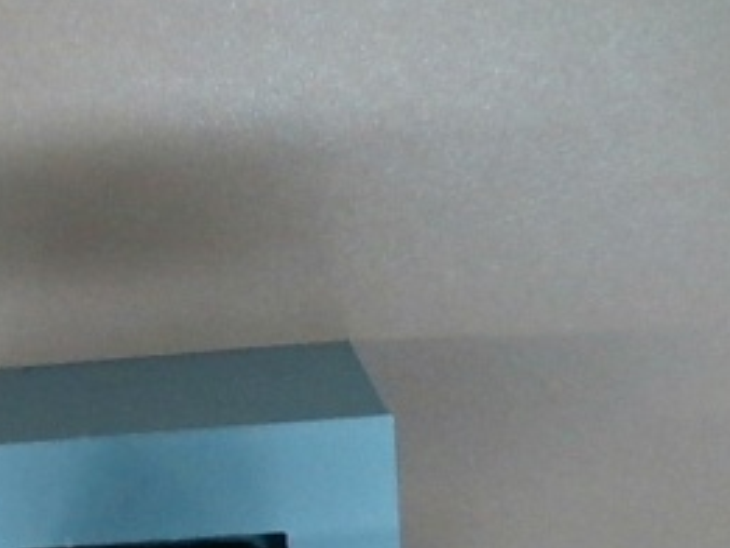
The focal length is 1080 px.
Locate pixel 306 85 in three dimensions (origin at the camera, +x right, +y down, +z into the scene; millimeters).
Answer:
(-14, -43, 258)

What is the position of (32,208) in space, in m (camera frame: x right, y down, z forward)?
(-0.079, -0.016, 0.253)

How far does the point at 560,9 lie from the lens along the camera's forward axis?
0.263 m

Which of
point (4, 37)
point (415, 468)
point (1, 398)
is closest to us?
point (1, 398)

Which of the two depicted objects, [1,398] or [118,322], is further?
[118,322]

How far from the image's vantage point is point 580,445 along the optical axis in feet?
0.897

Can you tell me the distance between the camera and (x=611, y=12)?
264 millimetres

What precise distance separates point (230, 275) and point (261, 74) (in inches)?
1.85

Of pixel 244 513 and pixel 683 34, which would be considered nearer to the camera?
pixel 244 513

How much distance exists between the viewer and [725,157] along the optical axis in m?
0.270

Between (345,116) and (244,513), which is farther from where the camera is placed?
(345,116)

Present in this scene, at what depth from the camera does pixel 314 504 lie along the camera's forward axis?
0.188m

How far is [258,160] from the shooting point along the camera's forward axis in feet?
0.848

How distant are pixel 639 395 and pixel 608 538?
0.122ft

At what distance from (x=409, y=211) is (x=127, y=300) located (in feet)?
0.232

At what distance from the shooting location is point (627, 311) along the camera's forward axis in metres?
0.271

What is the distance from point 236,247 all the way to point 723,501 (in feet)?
0.451

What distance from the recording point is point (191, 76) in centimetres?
25.5

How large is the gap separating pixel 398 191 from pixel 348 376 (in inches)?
2.25

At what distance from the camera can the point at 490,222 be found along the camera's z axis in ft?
0.872

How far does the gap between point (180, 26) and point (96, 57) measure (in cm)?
2.1

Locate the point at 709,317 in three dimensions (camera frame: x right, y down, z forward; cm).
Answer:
(8.2, 1.1, 27.4)

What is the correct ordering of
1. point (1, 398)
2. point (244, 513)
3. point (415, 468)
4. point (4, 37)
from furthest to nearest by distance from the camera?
point (415, 468) > point (4, 37) > point (1, 398) > point (244, 513)
